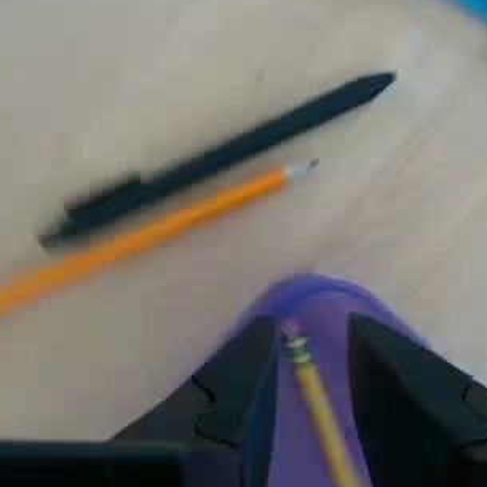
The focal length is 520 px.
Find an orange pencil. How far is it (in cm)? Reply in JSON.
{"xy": [77, 265], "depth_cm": 19.0}
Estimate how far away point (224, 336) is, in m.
0.205
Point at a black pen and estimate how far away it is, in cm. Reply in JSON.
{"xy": [217, 157], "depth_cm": 19.1}
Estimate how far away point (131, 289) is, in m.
0.198
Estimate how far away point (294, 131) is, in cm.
19.4
